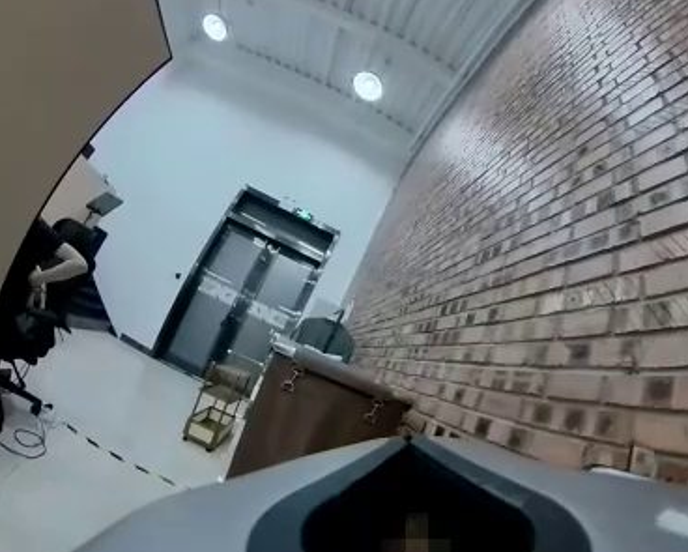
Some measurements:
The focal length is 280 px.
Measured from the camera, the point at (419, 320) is 120.8 centimeters away.
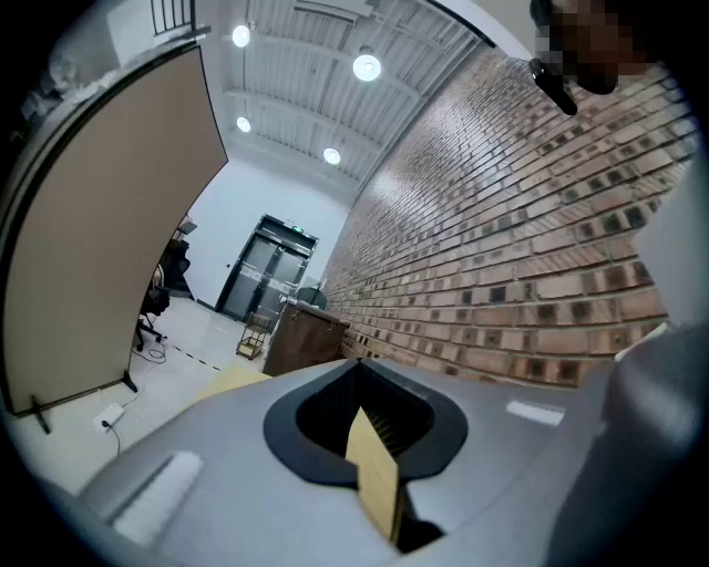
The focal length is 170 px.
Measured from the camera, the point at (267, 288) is 424.2 centimeters away.
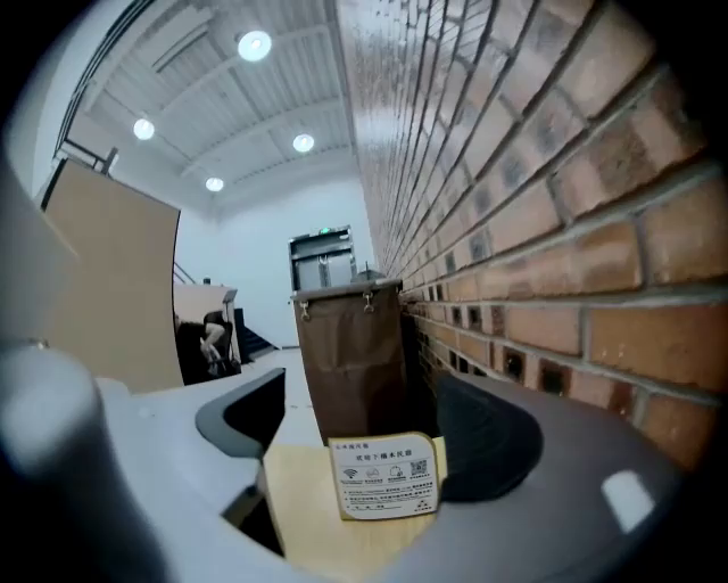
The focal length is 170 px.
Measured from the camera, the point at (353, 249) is 446.4 centimeters away.
